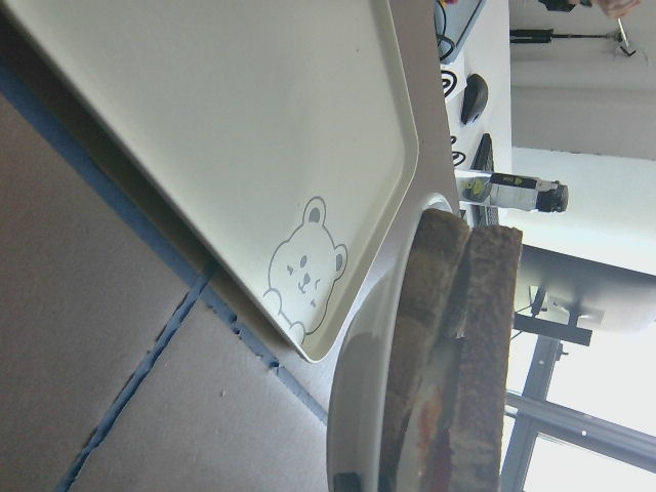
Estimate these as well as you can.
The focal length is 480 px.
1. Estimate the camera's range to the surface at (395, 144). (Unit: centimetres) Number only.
50.3
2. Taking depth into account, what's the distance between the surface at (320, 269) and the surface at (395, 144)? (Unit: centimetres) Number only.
17.1
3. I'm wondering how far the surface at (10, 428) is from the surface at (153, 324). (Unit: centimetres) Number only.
8.2
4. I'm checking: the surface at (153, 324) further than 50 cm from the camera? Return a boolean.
false
